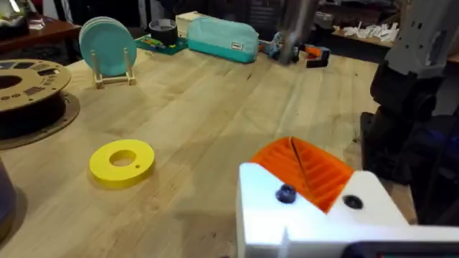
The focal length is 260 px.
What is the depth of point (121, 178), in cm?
35.0
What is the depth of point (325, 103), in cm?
60.7
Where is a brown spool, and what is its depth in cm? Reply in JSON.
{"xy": [39, 110], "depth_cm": 42.3}
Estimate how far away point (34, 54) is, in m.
2.362
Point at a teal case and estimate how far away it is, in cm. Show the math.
Pixel: (225, 39)
Edges: (188, 30), (257, 46)
Span in pixels = sqrt((257 - 188)**2 + (46 - 30)**2) = 71 px
True span ~ 21.9 cm
Depth = focal length * true span / span in pixels = 260 * 21.9 / 71 = 80.2 cm
